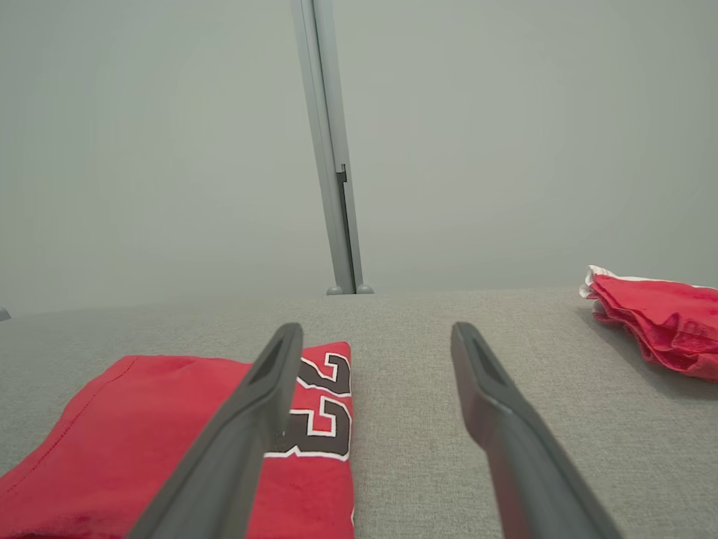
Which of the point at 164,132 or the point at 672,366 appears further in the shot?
the point at 164,132

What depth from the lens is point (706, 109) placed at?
0.599 m

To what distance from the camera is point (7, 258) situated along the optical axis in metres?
0.938

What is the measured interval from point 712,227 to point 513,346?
0.632m

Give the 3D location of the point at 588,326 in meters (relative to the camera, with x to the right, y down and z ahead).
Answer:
(0.224, 0.055, 0.350)

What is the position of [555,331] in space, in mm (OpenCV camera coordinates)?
(190, 59, 347)

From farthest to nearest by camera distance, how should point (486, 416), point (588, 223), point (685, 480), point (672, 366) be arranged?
point (588, 223) → point (672, 366) → point (685, 480) → point (486, 416)

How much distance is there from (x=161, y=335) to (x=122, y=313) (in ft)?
0.478

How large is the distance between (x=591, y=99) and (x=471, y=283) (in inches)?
15.39

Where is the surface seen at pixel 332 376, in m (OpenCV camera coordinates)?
(-0.019, 0.076, 0.257)

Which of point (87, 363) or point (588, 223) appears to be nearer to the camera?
point (87, 363)

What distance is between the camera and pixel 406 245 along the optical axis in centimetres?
79.4

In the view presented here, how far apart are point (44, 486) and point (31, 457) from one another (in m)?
0.038

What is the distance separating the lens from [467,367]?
8.6cm

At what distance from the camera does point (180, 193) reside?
2.710 ft

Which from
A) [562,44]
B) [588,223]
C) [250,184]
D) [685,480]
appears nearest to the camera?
[685,480]

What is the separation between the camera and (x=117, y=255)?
89.8 centimetres

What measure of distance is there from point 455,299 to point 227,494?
0.411 meters

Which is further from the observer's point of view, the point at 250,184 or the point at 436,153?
the point at 250,184

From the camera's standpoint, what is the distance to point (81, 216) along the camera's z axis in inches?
34.39

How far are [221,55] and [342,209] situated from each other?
360 millimetres

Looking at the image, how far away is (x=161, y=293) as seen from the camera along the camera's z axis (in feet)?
3.015

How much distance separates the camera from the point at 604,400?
253 millimetres
